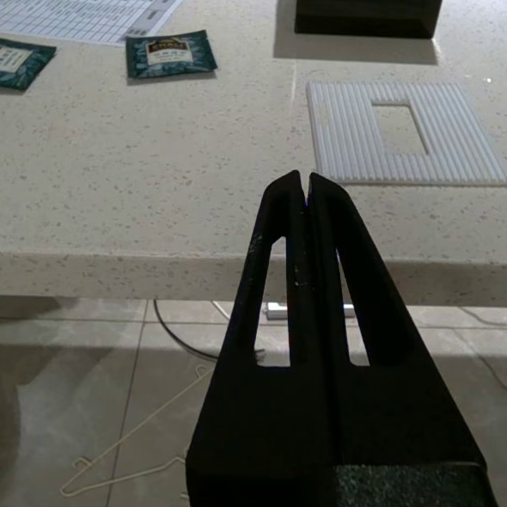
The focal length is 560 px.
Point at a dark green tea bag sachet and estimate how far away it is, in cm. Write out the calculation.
Position in the image: (177, 54)
Endpoints: (126, 59), (211, 50)
Apparent span = √((211 - 126)² + (59 - 50)²) = 85 px
Real span ≈ 7.4 cm
Depth = focal length · real span / apparent span = 560 · 7.4 / 85 = 48.8 cm
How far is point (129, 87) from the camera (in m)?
0.46
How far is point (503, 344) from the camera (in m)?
1.30
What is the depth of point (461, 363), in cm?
125.9
